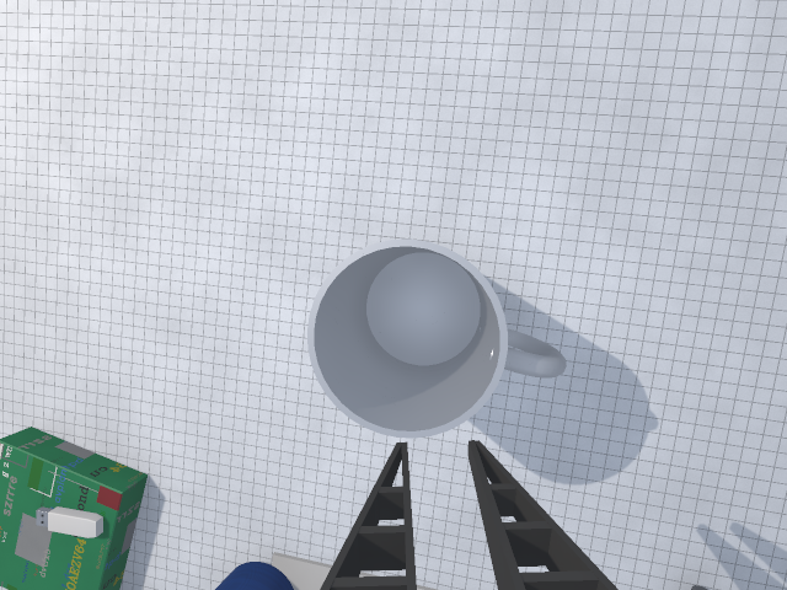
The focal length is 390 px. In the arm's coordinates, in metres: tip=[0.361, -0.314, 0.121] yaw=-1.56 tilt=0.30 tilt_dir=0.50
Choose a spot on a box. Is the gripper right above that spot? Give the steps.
Box: pixel (68, 484)
Going straight down, the gripper lands at: (445, 332)
Offset right in the image ~ -0.283 m
Offset up in the image ~ -0.113 m
Image right, in the arm's axes = (cos(yaw), sin(yaw)) = (cos(-1.56), sin(-1.56)) = (0.011, -1.000)
Image up, in the arm's axes = (-sin(yaw), cos(yaw)) = (1.000, 0.011)
Move = offset right * image right + offset up * image up = -0.283 * (0.011, -1.000) + (-0.113) * (1.000, 0.011) = (-0.116, 0.282) m
New position = tip + move = (0.361, -0.314) + (-0.116, 0.282) = (0.245, -0.032) m
Length of the move = sqrt((-0.116)**2 + 0.282**2) = 0.305 m
Lined up (within 0.02 m)? 0.305 >= 0.02, so no
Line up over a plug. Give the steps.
Plug: pixel (70, 521)
Going straight down, the gripper lands at: (445, 332)
Offset right in the image ~ -0.274 m
Offset up in the image ~ -0.136 m
Image right, in the arm's axes = (cos(yaw), sin(yaw)) = (cos(-1.56), sin(-1.56)) = (0.011, -1.000)
Image up, in the arm's axes = (-sin(yaw), cos(yaw)) = (1.000, 0.011)
Move = offset right * image right + offset up * image up = -0.274 * (0.011, -1.000) + (-0.136) * (1.000, 0.011) = (-0.139, 0.273) m
New position = tip + move = (0.361, -0.314) + (-0.139, 0.273) = (0.222, -0.041) m
Length of the move = sqrt((-0.139)**2 + 0.273**2) = 0.306 m
Lined up to begin with (within 0.02 m)? 0.306 >= 0.02, so no
